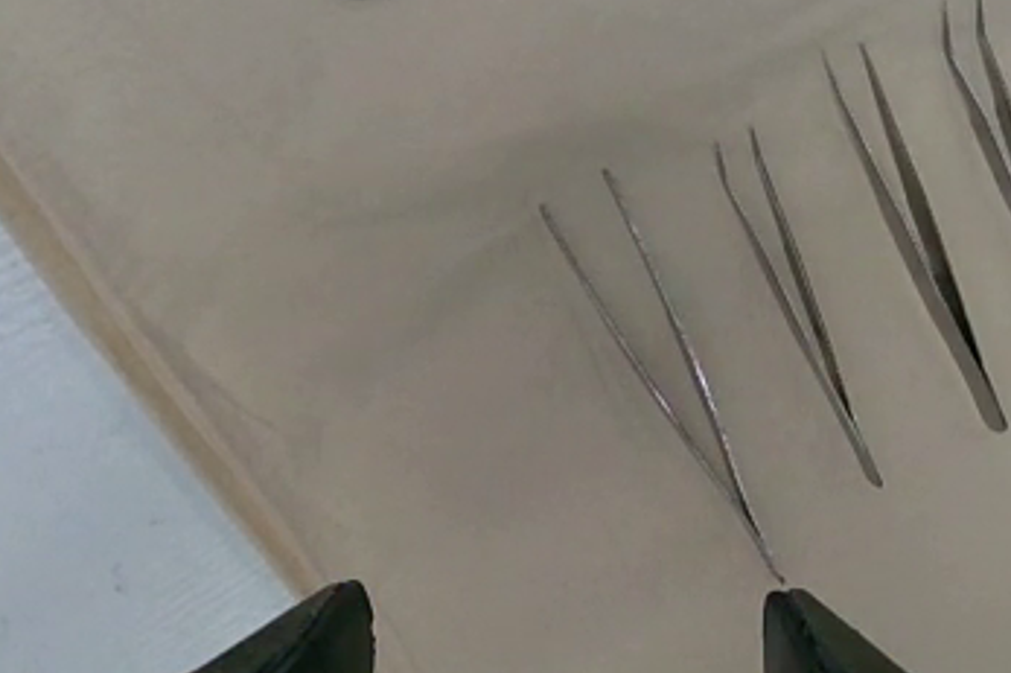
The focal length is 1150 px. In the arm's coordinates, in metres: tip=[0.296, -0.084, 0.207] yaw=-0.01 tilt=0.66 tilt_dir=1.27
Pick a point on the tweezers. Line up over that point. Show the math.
Tweezers: at (805, 321)
Where the gripper would land: (456, 373)
Gap right in the image ~ 0.106 m
Gap up in the image ~ 0.013 m
Image right, in the arm's axes = (cos(yaw), sin(yaw)) = (cos(-0.01), sin(-0.01)) = (1.000, -0.010)
Image up, in the arm's axes = (-sin(yaw), cos(yaw)) = (0.010, 1.000)
Move = gap right * image right + gap up * image up = 0.106 * (1.000, -0.010) + 0.013 * (0.010, 1.000) = (0.106, 0.012) m
New position = tip + move = (0.296, -0.084) + (0.106, 0.012) = (0.402, -0.072) m
Length of the move = sqrt(0.106**2 + 0.012**2) = 0.107 m
Lined up before the move (within 0.02 m)? 0.107 >= 0.02, so no
